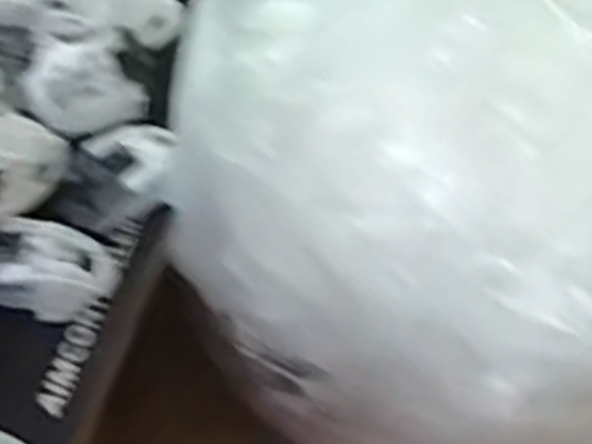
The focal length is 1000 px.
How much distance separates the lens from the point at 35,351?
0.634 metres

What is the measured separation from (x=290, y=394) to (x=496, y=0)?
0.340m

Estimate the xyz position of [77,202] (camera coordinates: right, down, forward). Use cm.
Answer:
(-14.9, -1.3, 67.6)

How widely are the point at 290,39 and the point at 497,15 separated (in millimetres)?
136

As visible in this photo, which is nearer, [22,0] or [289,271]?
[289,271]

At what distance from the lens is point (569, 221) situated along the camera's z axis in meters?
0.657

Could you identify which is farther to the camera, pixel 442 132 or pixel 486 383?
pixel 442 132

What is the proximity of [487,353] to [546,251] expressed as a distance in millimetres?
96

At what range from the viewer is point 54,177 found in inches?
26.88

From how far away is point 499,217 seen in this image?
2.192ft

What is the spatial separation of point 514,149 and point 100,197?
276mm

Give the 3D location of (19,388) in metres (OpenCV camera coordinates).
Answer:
(-0.175, 0.105, 0.618)

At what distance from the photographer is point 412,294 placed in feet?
1.983

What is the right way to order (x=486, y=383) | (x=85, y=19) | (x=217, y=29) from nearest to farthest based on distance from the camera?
(x=486, y=383) < (x=217, y=29) < (x=85, y=19)

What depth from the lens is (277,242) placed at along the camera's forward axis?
2.057 ft

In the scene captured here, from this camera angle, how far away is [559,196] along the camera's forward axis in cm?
66.3

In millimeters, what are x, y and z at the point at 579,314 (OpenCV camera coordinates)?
(159, 53, 581)

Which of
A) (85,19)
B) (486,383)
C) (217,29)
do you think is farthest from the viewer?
(85,19)

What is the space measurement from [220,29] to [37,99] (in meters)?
0.143

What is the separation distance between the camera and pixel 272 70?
26.92 inches

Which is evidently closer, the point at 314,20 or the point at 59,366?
the point at 59,366

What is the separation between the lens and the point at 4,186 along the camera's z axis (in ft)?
2.112

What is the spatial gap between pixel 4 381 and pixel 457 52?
36.8cm
